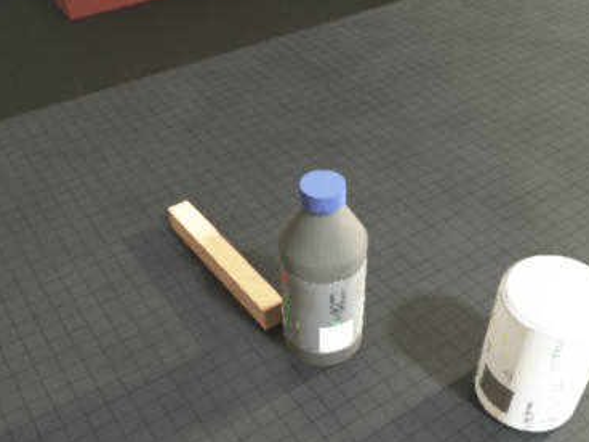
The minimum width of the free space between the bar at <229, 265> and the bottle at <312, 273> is 0.004 m.
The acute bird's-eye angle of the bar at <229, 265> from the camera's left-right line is 55°.
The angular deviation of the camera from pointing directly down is 50°.
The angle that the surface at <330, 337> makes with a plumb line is 0°.
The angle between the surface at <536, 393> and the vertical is 0°.
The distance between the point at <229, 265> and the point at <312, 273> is 0.139 m.
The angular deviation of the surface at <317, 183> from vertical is 90°.
